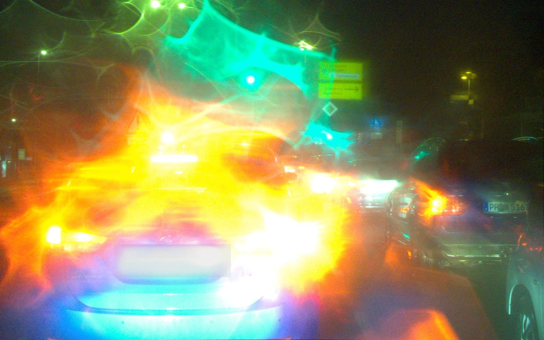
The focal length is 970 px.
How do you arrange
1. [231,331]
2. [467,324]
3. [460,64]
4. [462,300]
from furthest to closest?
[460,64]
[462,300]
[467,324]
[231,331]

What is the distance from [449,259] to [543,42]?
28854 millimetres

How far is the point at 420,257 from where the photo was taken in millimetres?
10543

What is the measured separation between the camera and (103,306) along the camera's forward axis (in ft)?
17.9

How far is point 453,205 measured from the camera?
419 inches

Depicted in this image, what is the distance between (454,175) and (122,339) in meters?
5.99

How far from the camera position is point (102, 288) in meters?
5.45

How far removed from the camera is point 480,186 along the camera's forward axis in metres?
10.6

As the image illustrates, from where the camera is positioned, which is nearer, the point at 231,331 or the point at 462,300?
the point at 231,331

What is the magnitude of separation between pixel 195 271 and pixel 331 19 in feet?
147

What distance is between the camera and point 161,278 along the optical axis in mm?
5457

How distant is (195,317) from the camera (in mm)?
5411

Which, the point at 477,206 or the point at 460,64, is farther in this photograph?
the point at 460,64

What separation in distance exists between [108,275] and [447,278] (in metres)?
5.92

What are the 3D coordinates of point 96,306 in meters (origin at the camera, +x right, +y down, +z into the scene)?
(-0.98, 0.78, 5.45)

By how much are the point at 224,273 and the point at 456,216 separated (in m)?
5.67

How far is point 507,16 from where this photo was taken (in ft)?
155

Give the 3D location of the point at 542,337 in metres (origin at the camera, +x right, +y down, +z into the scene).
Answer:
(1.64, 1.02, 5.85)

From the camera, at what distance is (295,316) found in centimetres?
548

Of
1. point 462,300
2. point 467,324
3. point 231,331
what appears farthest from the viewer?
point 462,300

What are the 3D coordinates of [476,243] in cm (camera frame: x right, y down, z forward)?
(224, 83, 1057)

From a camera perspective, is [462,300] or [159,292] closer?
[159,292]

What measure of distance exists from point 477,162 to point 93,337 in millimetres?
6287
